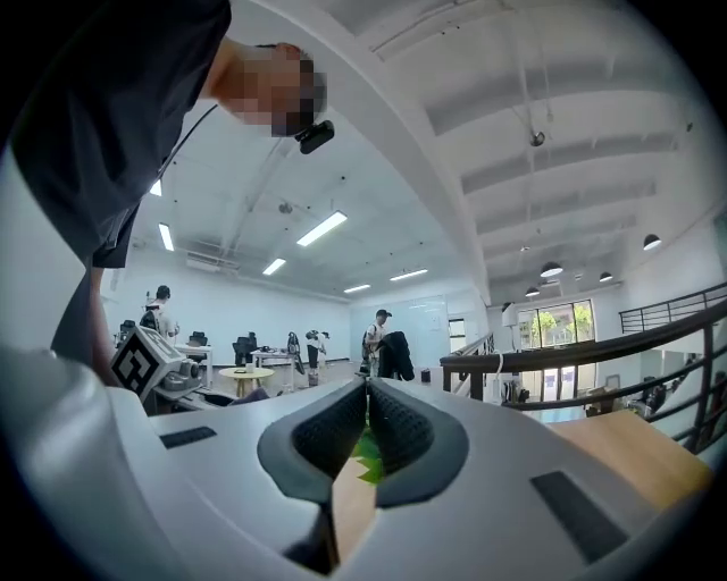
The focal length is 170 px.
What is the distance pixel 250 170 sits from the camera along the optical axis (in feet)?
6.30

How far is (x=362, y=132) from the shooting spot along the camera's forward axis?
0.72 meters

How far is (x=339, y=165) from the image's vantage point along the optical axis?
222.8cm

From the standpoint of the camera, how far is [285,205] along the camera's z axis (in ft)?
6.76

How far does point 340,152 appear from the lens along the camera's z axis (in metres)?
2.02

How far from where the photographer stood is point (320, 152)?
1981 millimetres

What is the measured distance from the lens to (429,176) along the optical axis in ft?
3.35

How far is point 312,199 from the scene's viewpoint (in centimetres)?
287.5

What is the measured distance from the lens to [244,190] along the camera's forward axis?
2.23 meters

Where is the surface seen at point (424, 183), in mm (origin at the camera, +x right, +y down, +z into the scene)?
(419, -786, 1080)
